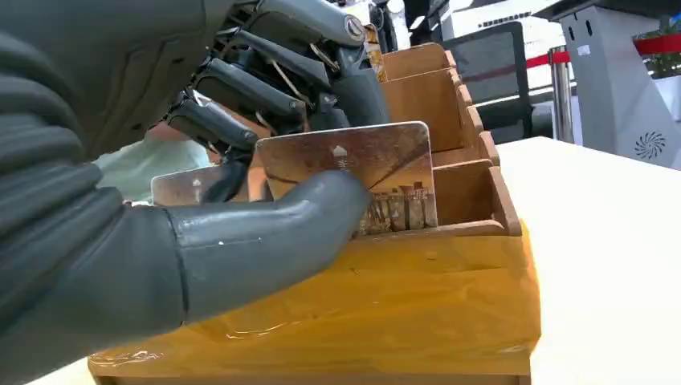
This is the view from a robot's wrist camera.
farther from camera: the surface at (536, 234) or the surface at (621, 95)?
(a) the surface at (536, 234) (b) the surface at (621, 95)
(b) the surface at (621, 95)
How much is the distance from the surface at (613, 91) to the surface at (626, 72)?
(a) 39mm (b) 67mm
(b) 67mm
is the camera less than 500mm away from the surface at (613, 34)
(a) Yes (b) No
(b) No
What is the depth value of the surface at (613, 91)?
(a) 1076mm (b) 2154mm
(a) 1076mm
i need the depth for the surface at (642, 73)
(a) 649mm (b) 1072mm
(b) 1072mm
